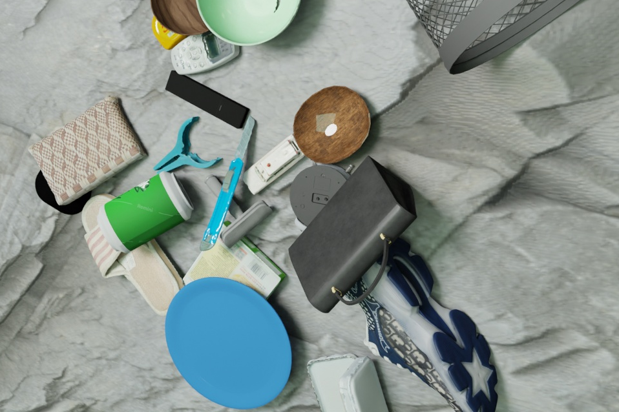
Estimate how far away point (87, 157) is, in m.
1.008
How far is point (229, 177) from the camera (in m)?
0.892
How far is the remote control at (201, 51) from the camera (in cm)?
91.6
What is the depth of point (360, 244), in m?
0.698
